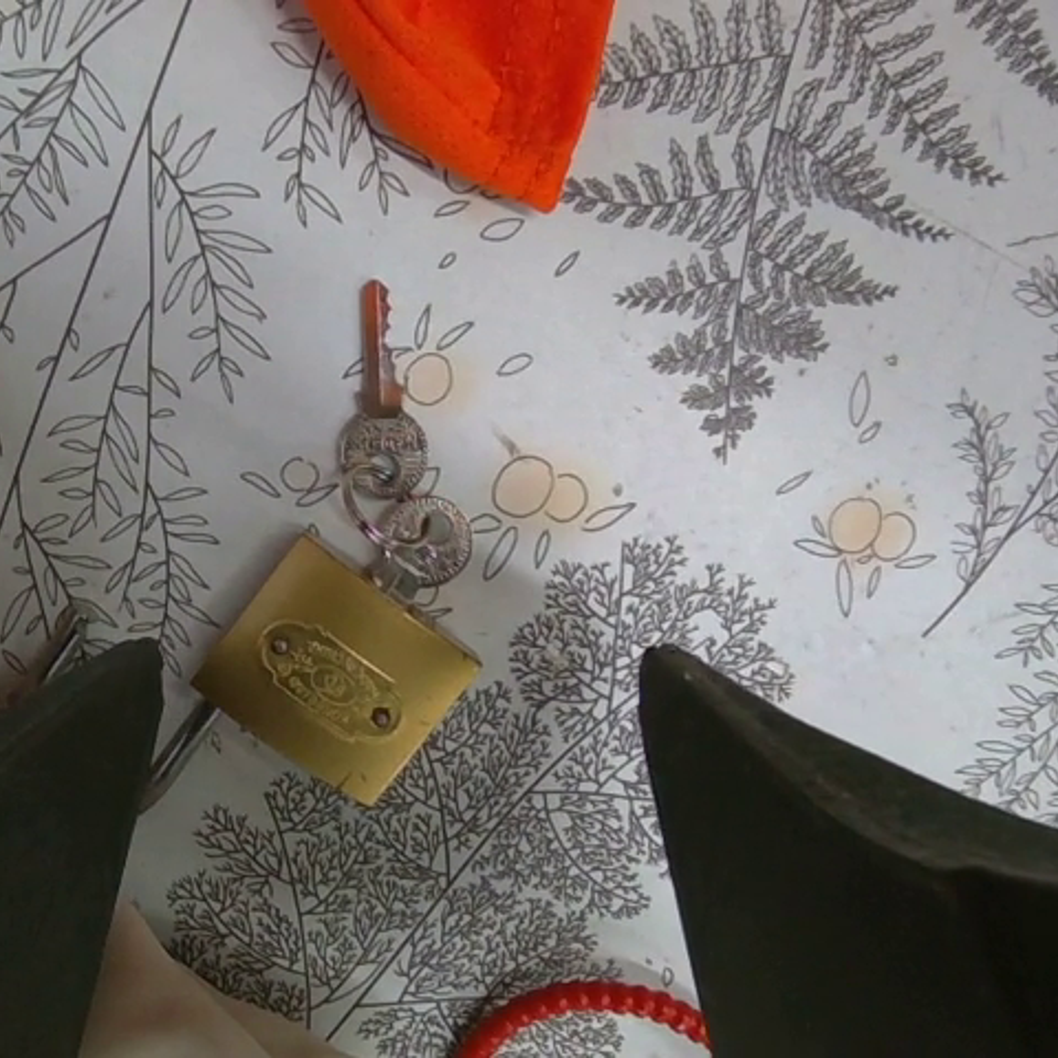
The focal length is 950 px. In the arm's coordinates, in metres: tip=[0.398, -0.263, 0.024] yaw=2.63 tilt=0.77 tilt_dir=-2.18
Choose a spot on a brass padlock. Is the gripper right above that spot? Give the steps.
Brass padlock: pixel (336, 668)
Where the gripper would land: (399, 654)
Error right in the image ≈ -0.010 m
Error up in the image ≈ -0.002 m
Image right, in the arm's axes = (cos(yaw), sin(yaw)) = (cos(2.63), sin(2.63)) = (-0.872, 0.490)
Image up, in the arm's axes = (-sin(yaw), cos(yaw)) = (-0.490, -0.872)
Move = error right × image right + error up × image up = -0.010 × (-0.872, 0.490) + (-0.002) × (-0.490, -0.872) = (0.010, -0.003) m
New position = tip + move = (0.398, -0.263) + (0.010, -0.003) = (0.408, -0.266) m
Length of the move = √(0.010² + (-0.003)²) = 0.010 m
Lined up (within 0.02 m)? 0.010 < 0.02, so yes
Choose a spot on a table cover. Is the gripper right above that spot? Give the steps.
Table cover: pixel (887, 333)
Where the gripper would land: (399, 654)
Error right in the image ≈ 0.084 m
Error up in the image ≈ 0.052 m
Image right, in the arm's axes = (cos(yaw), sin(yaw)) = (cos(2.63), sin(2.63)) = (-0.872, 0.490)
Image up, in the arm's axes = (-sin(yaw), cos(yaw)) = (-0.490, -0.872)
Move = error right × image right + error up × image up = 0.084 × (-0.872, 0.490) + 0.052 × (-0.490, -0.872) = (-0.099, -0.004) m
New position = tip + move = (0.398, -0.263) + (-0.099, -0.004) = (0.299, -0.267) m
Length of the move = √((-0.099)² + (-0.004)²) = 0.099 m
Lined up (within 0.02 m)? 0.099 ≥ 0.02, so no
